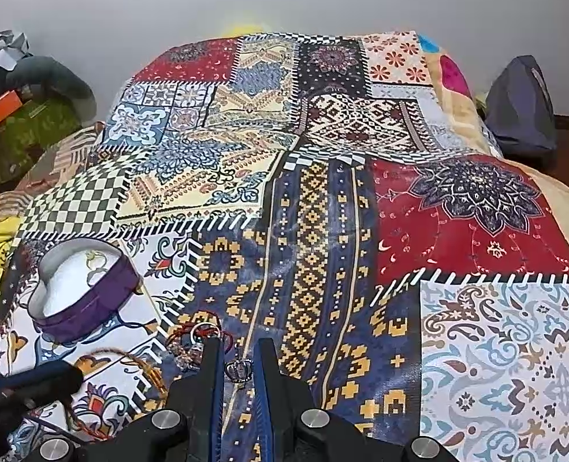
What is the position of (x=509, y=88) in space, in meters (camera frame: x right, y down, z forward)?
(0.929, -0.588, 1.151)

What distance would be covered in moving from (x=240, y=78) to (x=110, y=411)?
0.681 metres

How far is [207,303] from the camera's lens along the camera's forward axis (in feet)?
0.875

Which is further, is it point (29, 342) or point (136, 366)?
point (29, 342)

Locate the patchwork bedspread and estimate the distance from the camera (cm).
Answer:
(503, 370), 13.3 cm

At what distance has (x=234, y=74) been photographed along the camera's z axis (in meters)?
0.724

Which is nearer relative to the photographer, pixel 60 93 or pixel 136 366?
pixel 136 366

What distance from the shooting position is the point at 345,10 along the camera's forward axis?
1.249m

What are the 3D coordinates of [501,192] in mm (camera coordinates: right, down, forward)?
(174, -34, 245)

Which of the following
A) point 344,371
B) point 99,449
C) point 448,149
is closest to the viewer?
point 99,449

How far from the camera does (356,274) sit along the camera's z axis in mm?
248

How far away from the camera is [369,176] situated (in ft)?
1.006

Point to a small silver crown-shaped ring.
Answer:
(239, 370)

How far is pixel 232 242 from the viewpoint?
29.5 cm

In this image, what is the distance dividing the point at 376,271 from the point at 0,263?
24.13 inches

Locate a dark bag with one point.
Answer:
(523,111)

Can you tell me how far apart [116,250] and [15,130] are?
1538 millimetres

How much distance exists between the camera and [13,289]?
0.331 m

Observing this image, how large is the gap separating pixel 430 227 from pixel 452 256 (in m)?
0.033

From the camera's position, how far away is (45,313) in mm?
247
